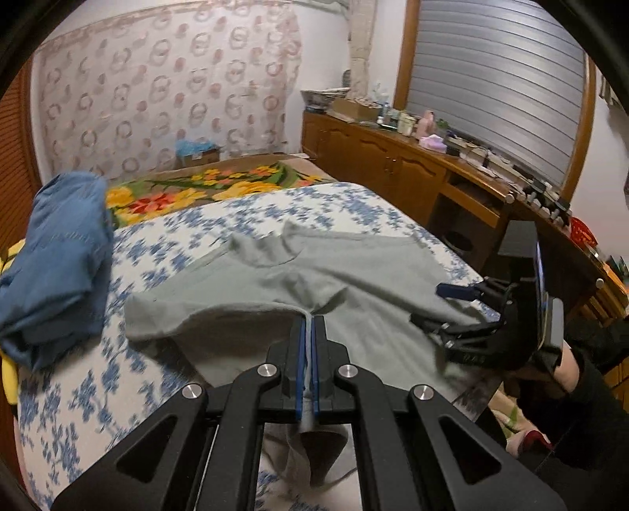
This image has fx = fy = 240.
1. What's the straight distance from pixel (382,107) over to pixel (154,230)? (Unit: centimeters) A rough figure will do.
195
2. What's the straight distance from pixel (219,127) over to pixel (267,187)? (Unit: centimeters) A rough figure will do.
110
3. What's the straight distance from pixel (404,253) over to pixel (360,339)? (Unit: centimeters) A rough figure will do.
17
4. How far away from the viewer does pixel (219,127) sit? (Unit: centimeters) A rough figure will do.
168
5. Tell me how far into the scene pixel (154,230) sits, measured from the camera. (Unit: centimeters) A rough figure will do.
32
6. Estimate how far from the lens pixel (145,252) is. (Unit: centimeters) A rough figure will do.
28
